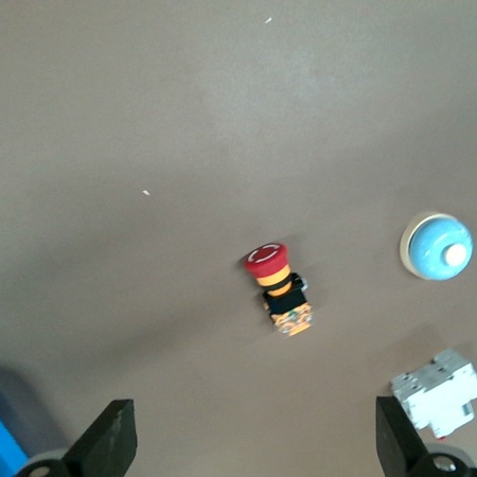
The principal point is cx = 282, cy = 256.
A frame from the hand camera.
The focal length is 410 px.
- Using the camera's axis convention (x right, y down, z forward), give the vector in centimeters that goes from the gripper's fingertips to the red-capped button.
= (0.9, -3.3, 18.4)
